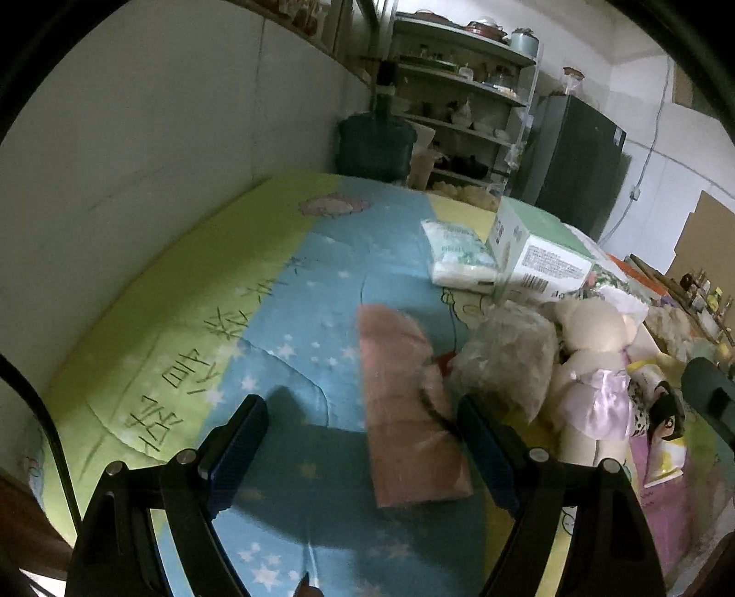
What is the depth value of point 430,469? Approx. 3.6 inches.
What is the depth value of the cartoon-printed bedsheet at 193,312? Approx. 6.1 inches.
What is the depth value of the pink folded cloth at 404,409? Approx. 4.3 inches.
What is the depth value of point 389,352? Approx. 5.0 inches.
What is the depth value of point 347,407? Approx. 5.0 inches.
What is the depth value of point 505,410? Approx. 4.6 inches.
